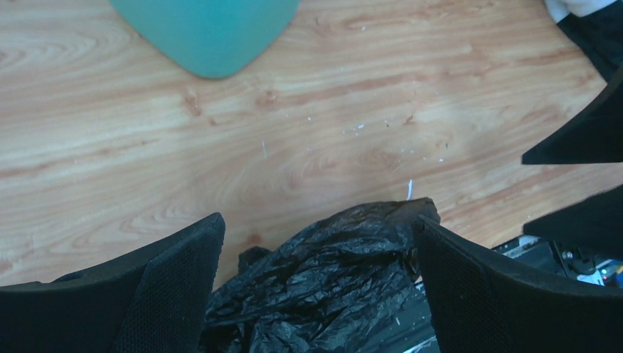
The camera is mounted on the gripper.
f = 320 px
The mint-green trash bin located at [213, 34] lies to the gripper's left.
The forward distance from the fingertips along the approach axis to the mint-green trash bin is 28.6 cm.
